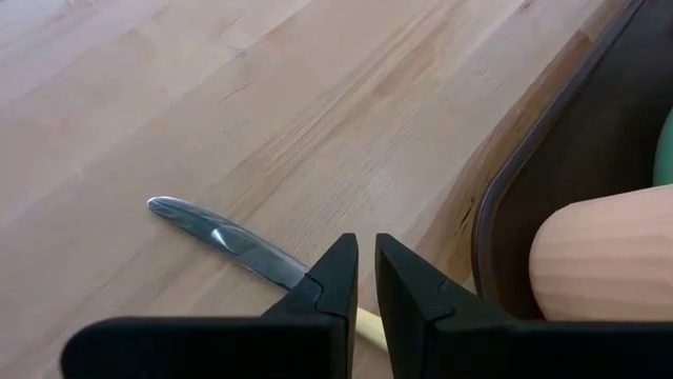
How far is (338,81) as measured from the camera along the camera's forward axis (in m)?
0.20

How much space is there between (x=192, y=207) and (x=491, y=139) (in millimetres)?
179

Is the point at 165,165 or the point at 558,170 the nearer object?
the point at 165,165

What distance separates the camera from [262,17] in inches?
7.65

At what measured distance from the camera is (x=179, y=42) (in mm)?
180

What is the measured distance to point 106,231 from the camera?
154 millimetres

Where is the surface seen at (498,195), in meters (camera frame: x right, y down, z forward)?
(0.091, 0.001, 0.193)

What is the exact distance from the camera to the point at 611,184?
22.6 cm

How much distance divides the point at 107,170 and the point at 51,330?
72 mm

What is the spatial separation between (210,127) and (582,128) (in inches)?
9.37

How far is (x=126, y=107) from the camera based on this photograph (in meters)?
0.17

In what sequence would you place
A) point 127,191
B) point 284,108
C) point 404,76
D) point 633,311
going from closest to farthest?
point 633,311
point 127,191
point 284,108
point 404,76

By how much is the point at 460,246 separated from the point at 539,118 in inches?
4.06

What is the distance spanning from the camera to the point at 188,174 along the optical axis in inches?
6.61

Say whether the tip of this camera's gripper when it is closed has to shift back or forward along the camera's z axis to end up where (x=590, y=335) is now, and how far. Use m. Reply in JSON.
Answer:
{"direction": "back", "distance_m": 0.075}

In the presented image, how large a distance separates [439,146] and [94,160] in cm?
18.1

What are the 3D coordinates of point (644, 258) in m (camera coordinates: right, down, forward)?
(0.122, 0.026, 0.135)

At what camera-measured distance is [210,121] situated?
0.576ft

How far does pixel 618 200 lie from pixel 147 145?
224mm

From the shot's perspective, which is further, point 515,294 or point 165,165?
point 515,294

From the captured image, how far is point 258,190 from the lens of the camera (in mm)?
174

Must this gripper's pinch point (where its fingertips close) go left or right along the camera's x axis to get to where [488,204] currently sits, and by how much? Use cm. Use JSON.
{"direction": "right", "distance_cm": 7.3}

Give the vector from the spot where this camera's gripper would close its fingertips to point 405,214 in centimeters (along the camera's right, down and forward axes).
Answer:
(2.7, -0.7, 8.0)

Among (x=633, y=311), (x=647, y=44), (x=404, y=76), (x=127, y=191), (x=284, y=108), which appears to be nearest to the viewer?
(x=633, y=311)

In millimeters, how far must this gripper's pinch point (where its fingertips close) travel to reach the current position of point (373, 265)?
73

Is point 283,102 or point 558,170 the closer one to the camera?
point 283,102

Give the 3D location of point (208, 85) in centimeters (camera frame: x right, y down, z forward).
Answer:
(-6.9, -5.6, 17.9)
